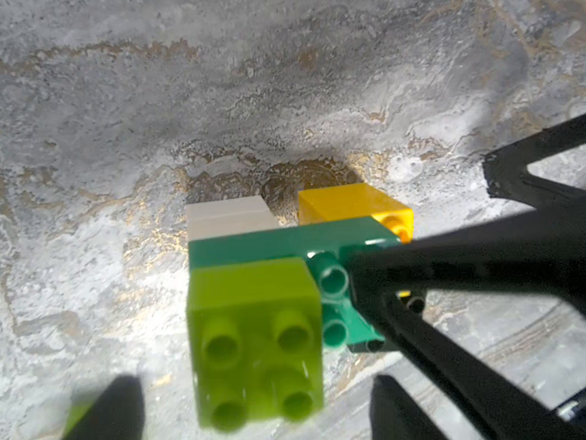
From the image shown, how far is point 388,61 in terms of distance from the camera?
6.31 inches

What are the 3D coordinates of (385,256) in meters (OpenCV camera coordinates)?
(0.022, 0.008, 0.098)

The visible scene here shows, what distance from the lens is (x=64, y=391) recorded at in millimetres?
168

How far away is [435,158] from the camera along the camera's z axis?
0.594 ft

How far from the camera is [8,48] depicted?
0.12m

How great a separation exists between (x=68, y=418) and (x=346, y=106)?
0.18 m

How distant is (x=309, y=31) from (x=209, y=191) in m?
0.07

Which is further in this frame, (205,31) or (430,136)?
(430,136)

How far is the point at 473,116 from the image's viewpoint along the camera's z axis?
0.18m

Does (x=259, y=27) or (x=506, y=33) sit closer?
(x=259, y=27)

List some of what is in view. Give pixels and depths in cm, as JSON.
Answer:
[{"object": "part-built giraffe", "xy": [253, 284], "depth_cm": 9.4}]

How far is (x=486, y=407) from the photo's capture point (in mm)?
88

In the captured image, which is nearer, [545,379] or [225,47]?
[225,47]

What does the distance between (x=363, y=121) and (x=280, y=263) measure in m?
0.09

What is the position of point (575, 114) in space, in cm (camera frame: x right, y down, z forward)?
(13.2, -4.8, 19.3)

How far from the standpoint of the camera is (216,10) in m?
0.14

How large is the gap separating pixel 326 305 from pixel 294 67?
0.09 m

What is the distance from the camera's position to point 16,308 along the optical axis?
0.15 m
